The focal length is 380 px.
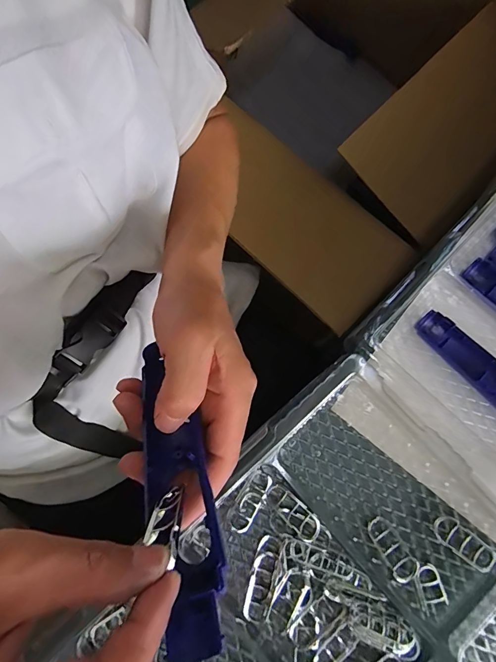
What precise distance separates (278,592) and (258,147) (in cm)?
52.7

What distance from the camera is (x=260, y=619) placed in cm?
31.0

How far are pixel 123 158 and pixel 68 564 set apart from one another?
0.24m

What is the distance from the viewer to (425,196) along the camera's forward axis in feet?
2.75

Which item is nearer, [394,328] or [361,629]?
[361,629]

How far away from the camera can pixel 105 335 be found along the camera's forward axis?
0.33 meters

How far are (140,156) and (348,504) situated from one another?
0.33m

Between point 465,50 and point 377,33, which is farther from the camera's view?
point 377,33

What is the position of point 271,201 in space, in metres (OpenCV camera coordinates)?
(0.033, -0.184, 0.545)

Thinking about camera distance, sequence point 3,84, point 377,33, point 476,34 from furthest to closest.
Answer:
point 377,33
point 476,34
point 3,84

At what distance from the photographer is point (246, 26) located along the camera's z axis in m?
0.85

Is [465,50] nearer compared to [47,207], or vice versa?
[47,207]

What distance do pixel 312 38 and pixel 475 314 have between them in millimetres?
705

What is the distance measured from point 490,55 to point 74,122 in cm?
70.2

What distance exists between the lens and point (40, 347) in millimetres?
276

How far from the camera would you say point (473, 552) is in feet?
1.05

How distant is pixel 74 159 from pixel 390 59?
2.529 feet

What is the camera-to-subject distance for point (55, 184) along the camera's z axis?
0.25 m

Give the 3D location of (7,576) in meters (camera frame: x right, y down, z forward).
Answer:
(-0.090, 0.092, 0.144)

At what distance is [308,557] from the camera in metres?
0.32

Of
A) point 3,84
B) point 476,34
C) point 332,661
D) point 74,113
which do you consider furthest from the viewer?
point 476,34

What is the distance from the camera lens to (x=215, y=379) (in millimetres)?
229

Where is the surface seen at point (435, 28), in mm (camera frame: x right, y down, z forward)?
(325, -524, 665)
